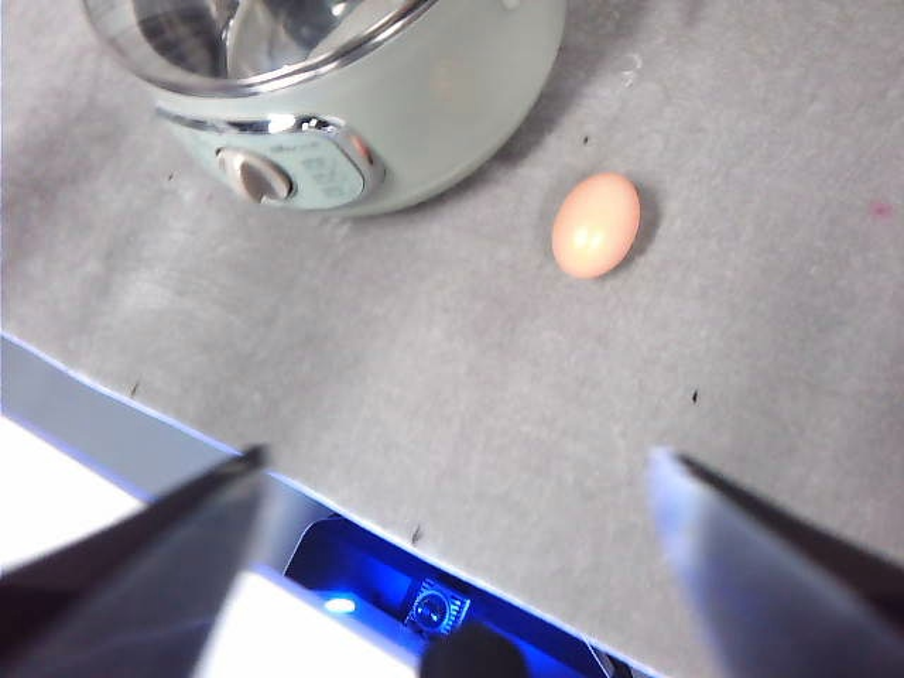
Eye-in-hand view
| the lid up/down offset (gripper frame) | up: 10cm |
| tool-frame planar TCP move to the egg | right: 7cm; up: 1cm |
| the lid left/right of gripper | left |
| forward reach from the fingertips to the egg | 22cm |
